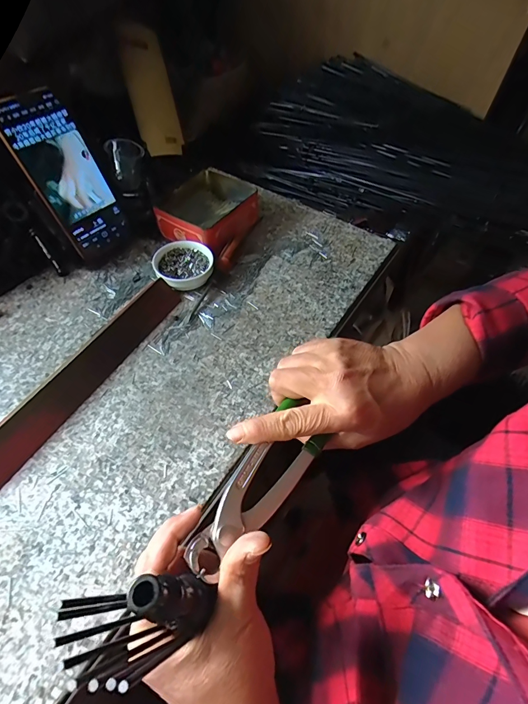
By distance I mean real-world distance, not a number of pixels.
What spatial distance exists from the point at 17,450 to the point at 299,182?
0.546 metres

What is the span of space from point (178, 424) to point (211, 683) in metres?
0.201

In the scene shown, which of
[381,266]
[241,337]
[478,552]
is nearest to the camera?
[478,552]

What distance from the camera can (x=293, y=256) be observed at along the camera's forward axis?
49.6 cm

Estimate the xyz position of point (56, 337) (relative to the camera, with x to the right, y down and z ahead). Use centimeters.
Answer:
(-23.1, -1.6, 40.7)

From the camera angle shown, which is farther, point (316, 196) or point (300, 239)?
point (316, 196)

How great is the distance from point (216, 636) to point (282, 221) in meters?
0.503

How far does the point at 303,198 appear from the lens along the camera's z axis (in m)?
0.596

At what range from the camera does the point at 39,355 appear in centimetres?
39.3

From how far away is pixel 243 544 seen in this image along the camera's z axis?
0.609 ft

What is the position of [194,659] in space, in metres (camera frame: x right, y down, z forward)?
(-0.034, 0.154, 0.180)

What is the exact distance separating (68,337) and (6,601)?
0.804 ft

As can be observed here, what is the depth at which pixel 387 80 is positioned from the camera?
2.098ft

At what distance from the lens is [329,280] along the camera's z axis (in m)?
0.470

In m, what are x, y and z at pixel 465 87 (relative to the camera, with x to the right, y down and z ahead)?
(0.308, -0.403, 0.529)

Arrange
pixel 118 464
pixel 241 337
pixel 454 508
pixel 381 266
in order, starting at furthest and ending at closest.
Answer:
1. pixel 381 266
2. pixel 241 337
3. pixel 118 464
4. pixel 454 508

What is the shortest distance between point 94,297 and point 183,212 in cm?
19.6

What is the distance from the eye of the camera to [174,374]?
0.380 metres

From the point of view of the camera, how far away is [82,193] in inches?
16.91

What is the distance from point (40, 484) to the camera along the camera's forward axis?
313 millimetres

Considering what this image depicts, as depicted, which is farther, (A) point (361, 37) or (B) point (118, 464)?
(A) point (361, 37)

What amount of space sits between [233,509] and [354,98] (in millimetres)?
717

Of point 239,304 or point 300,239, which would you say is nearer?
point 239,304
